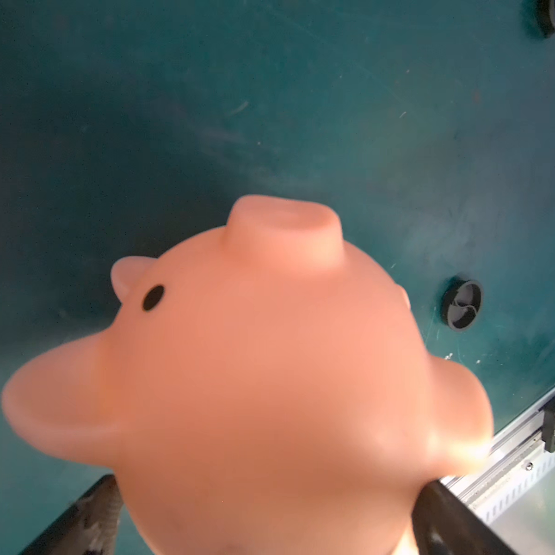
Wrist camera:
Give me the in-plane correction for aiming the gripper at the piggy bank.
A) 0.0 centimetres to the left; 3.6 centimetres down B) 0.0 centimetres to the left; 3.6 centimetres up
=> B) 0.0 centimetres to the left; 3.6 centimetres up
